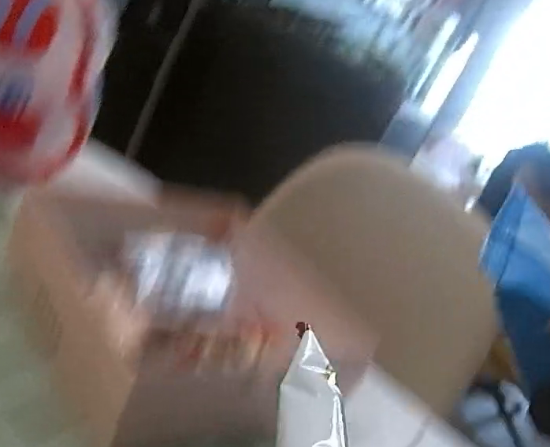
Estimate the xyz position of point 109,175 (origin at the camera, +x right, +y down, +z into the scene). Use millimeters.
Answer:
(-171, -53, 596)

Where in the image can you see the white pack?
(312, 435)

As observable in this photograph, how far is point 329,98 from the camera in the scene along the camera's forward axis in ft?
7.031

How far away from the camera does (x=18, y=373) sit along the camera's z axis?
32.1 centimetres

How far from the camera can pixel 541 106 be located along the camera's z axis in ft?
13.207

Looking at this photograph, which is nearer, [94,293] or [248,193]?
[94,293]

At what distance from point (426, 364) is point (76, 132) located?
53.4cm

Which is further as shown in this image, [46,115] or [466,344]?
[466,344]

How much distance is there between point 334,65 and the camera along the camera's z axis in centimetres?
211.8

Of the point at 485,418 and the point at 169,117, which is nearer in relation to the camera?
the point at 485,418

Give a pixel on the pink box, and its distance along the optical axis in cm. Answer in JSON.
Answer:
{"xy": [97, 309], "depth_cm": 30.2}

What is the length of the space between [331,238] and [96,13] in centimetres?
48.6

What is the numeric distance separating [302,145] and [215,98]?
17.70 inches

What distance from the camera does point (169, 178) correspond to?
257.4 centimetres

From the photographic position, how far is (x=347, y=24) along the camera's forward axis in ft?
7.386

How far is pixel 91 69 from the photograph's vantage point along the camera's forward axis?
51.2cm

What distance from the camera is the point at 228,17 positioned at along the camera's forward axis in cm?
231.1

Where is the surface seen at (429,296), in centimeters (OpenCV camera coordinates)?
(20.9, 9.6, 78.2)

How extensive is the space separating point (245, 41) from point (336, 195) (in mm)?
1593
